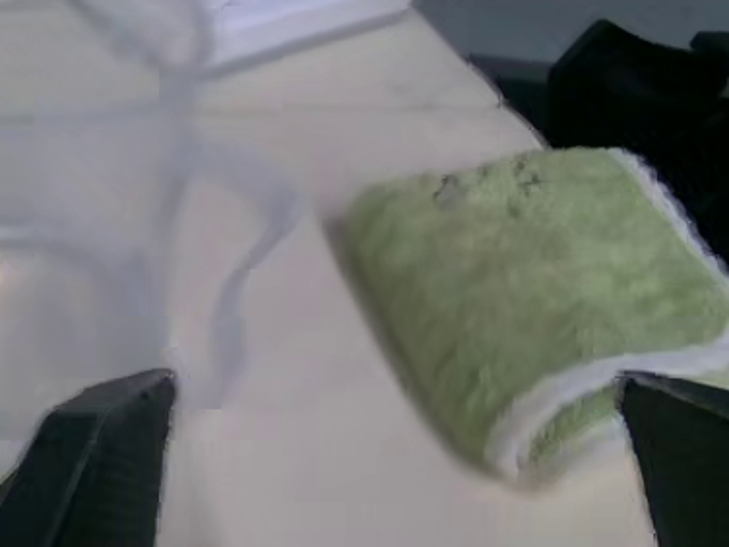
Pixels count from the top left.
### Which is further off, the spot at pixel column 309, row 2 or the spot at pixel column 415, row 299?
spot at pixel column 309, row 2

### Tell me the distance between the camera and the spot at pixel column 365, row 86. Report lengths in millimeters.
403

### Which is farther away in this picture, the spot at pixel column 324, row 262 or the spot at pixel column 68, row 450?
spot at pixel column 324, row 262

### The spot at pixel column 625, row 231 vs the spot at pixel column 505, row 390, which is nearer the lens?
spot at pixel column 505, row 390

